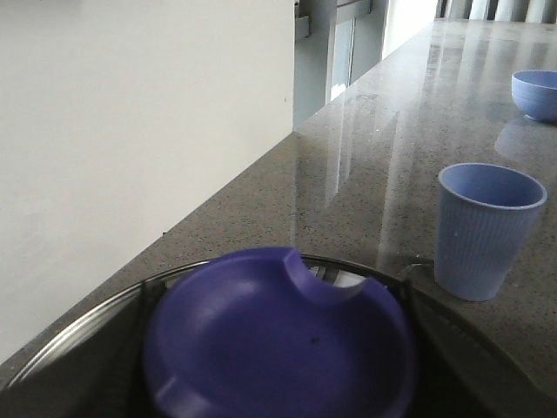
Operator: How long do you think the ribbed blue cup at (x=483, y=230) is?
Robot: About 0.120 metres
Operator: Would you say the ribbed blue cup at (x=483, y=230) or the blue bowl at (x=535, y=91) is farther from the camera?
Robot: The blue bowl
